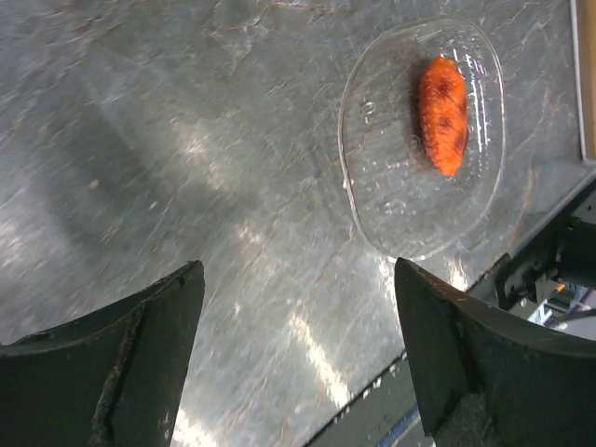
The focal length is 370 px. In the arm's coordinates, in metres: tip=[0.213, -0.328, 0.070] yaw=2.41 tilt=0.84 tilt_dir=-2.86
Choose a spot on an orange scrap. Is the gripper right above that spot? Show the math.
Orange scrap: at (443, 102)
Going straight down, the gripper lands at: (244, 243)
Gap right in the picture ≈ 0.123 m
Gap up in the picture ≈ 0.078 m
Picture right, in the arm's axes = (cos(yaw), sin(yaw)) = (cos(2.41), sin(2.41)) = (-0.744, 0.668)
Picture up, in the arm's axes = (-sin(yaw), cos(yaw)) = (-0.668, -0.744)
Move = gap right × picture right + gap up × picture up = 0.123 × (-0.744, 0.668) + 0.078 × (-0.668, -0.744) = (-0.144, 0.024) m
Target = tip + move = (0.213, -0.328) + (-0.144, 0.024) = (0.069, -0.304) m
Length of the move = √((-0.144)² + 0.024²) = 0.146 m
Lined up (within 0.02 m)? 0.146 ≥ 0.02, so no
